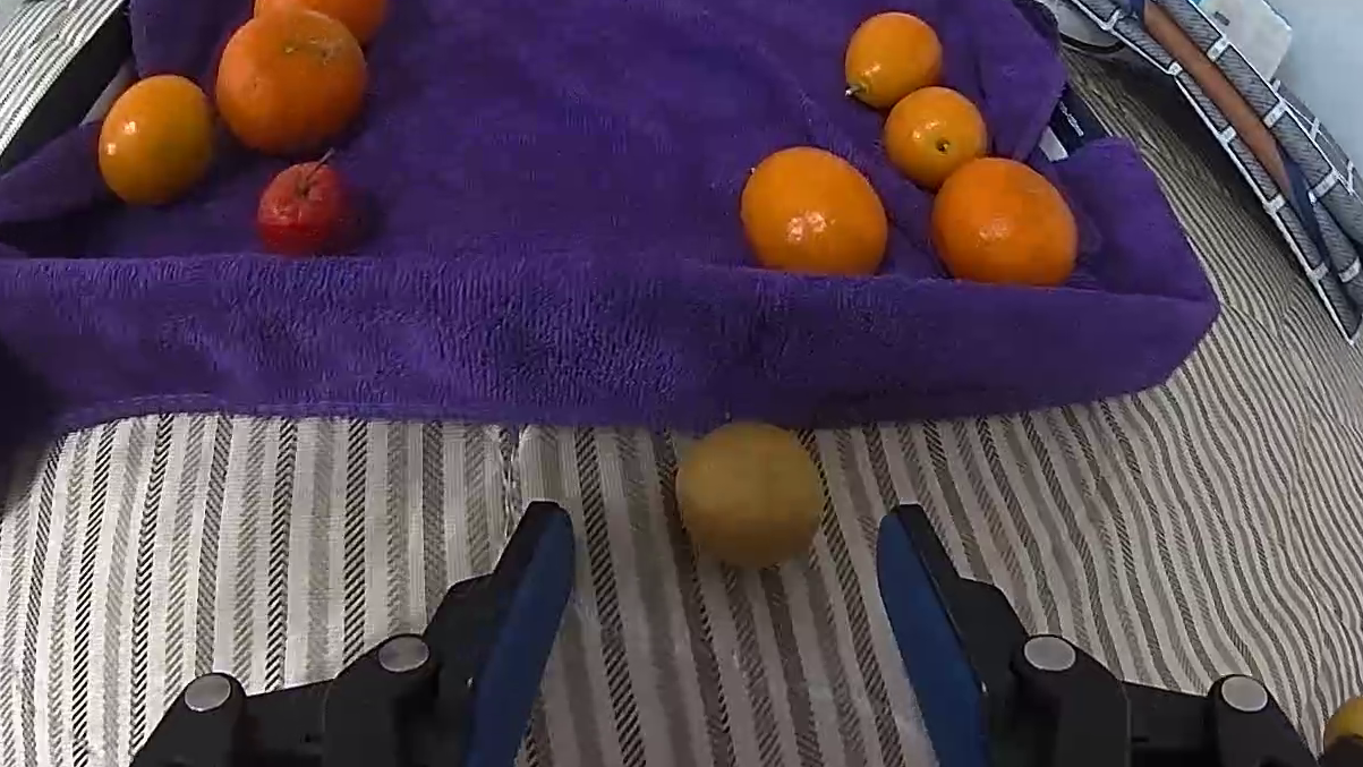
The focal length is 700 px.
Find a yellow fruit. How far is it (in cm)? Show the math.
Location: (751, 492)
Endpoints: (675, 496), (823, 496)
Span in pixels = 823 − 675 = 148 px
True span ≈ 2.6 cm
Distance = focal length × true span ÷ span in pixels = 700 × 2.6 ÷ 148 = 12.3 cm
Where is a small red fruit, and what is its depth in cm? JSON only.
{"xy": [306, 210], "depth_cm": 12.7}
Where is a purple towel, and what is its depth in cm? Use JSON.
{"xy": [555, 188], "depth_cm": 16.8}
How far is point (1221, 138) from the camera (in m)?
0.273
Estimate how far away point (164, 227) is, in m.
0.132
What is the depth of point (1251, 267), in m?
0.253
